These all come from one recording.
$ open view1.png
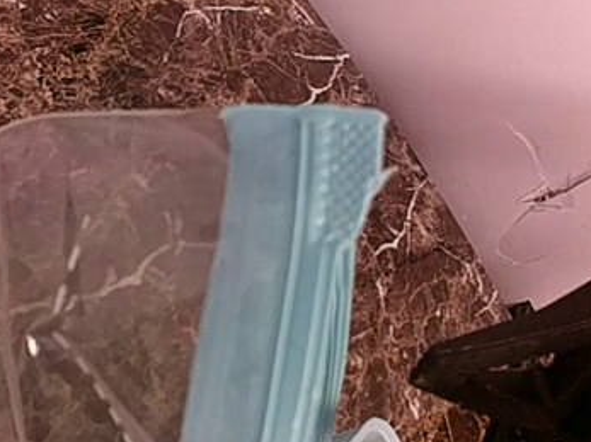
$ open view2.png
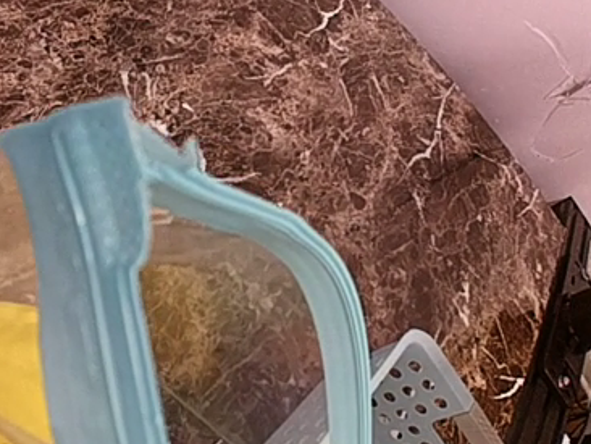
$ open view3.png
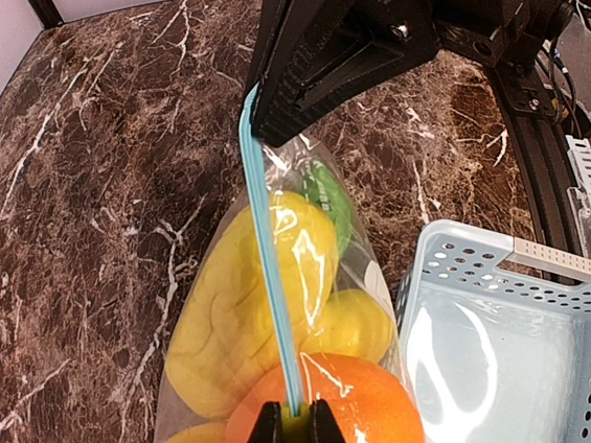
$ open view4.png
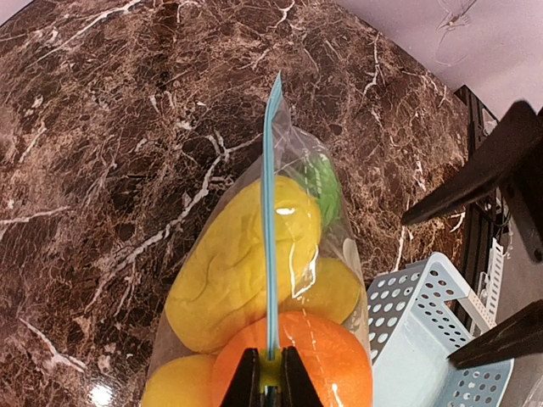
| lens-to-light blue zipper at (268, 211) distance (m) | 0.100 |
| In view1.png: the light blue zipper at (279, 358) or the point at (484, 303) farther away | point at (484, 303) |
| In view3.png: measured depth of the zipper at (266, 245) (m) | 0.104 |
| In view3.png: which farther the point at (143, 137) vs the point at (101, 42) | point at (101, 42) |
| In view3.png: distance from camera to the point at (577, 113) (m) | 0.346 |
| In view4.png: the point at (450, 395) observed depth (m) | 0.243 |
